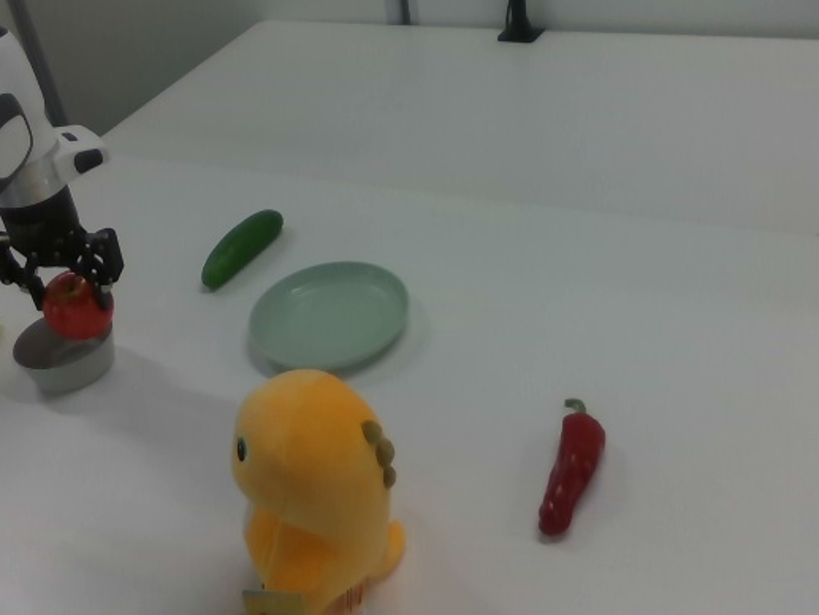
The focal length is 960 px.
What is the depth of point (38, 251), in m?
1.06
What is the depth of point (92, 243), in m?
1.06
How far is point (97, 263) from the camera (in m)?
1.10
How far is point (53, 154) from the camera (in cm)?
98.7
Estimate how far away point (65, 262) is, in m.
1.07
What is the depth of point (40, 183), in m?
0.98
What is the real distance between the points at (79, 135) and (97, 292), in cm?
18.5
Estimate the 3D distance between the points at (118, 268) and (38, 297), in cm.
10.8
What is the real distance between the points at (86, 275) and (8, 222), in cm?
10.8
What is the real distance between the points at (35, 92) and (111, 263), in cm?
21.5
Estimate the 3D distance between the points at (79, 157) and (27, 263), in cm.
14.9
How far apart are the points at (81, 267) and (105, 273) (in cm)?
2.7
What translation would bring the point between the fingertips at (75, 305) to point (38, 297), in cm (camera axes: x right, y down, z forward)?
-3.9, -1.0, -1.2
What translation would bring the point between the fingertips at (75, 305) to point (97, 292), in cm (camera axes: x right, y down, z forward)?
3.5, -1.7, -3.0
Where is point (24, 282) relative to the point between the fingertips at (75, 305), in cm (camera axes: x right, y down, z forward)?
-4.7, -2.8, -3.4
